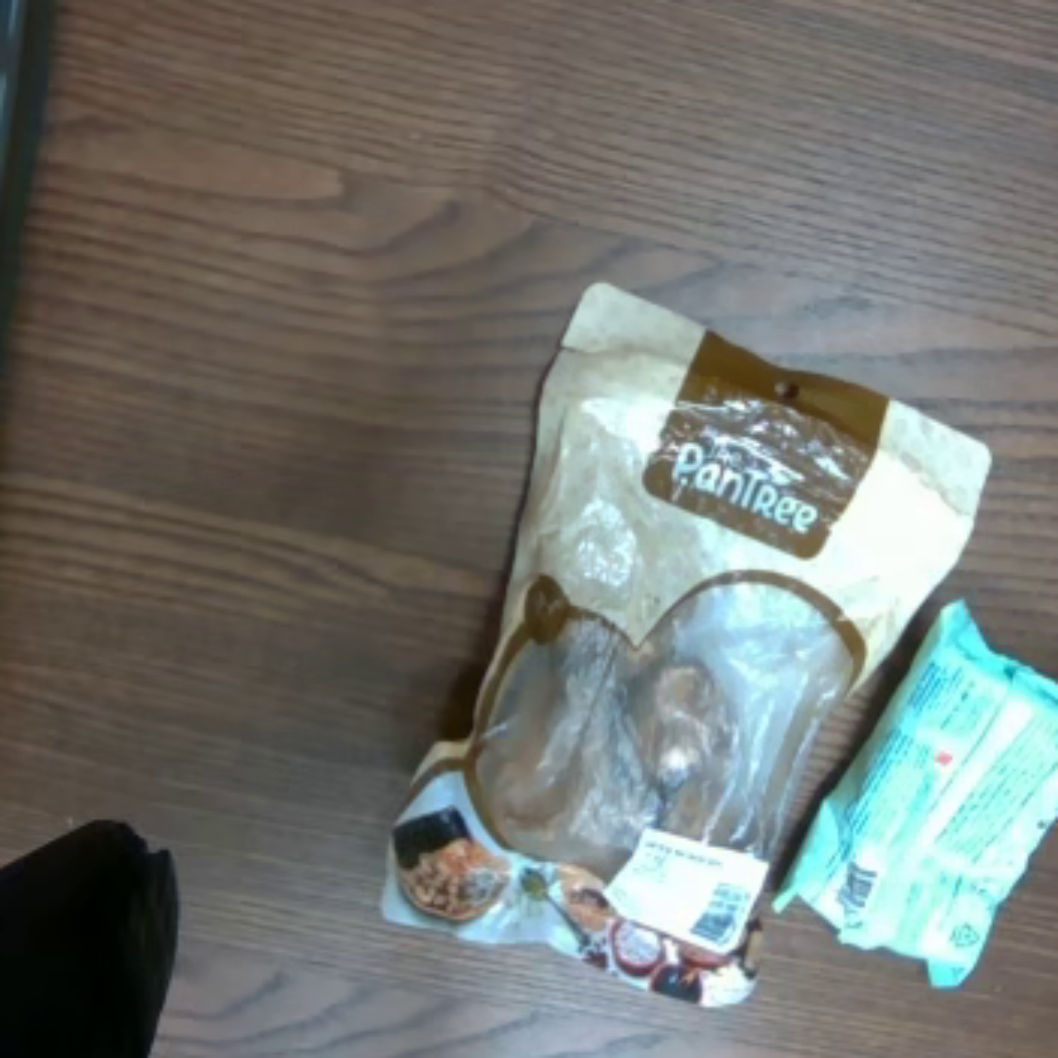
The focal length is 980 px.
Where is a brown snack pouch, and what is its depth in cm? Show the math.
Pixel: (752, 498)
Edge pixels: (560, 948), (791, 372)
Span in pixels = √((791 − 560)² + (948 − 372)²) = 621 px
True span ≈ 21.5 cm
Depth = focal length × true span ÷ span in pixels = 980 × 21.5 ÷ 621 = 33.9 cm
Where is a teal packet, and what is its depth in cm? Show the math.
Pixel: (972, 770)
Edge pixels: (863, 944), (1032, 670)
Span in pixels = √((1032 − 863)² + (944 − 670)²) = 322 px
True span ≈ 11.6 cm
Depth = focal length × true span ÷ span in pixels = 980 × 11.6 ÷ 322 = 35.3 cm
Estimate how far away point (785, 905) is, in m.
0.354
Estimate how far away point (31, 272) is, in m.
0.328
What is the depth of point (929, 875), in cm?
34.9
